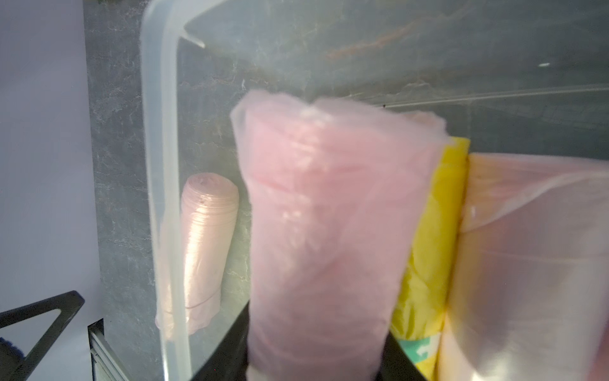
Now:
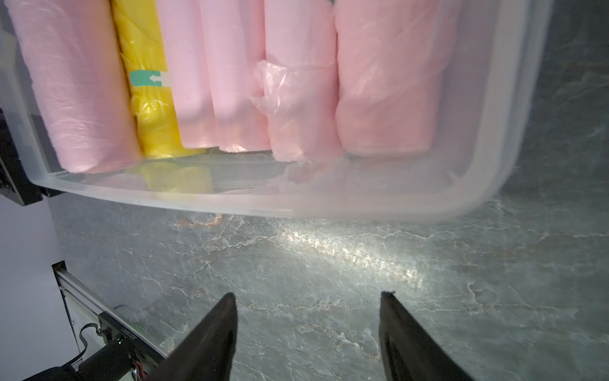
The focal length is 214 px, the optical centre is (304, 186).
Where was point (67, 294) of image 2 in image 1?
[97, 360]
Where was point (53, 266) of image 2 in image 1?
[89, 326]
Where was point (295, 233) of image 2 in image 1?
out of view
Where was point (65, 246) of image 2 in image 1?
[110, 319]
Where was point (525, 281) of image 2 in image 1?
out of view
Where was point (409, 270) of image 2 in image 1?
out of view
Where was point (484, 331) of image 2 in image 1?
out of view
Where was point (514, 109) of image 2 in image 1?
out of view
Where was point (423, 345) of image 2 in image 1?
on the gripper
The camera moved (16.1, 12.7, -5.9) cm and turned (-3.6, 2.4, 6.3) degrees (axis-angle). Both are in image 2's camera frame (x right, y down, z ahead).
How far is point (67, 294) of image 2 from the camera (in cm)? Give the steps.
In image 1: (97, 360)
Lens distortion: small, but non-square pixels can throw off triangulation
Depth by eye ≈ 52.8 cm
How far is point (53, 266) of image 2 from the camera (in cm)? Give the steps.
In image 1: (89, 326)
Lens distortion: small, but non-square pixels can throw off triangulation
Depth by eye ≈ 51.9 cm
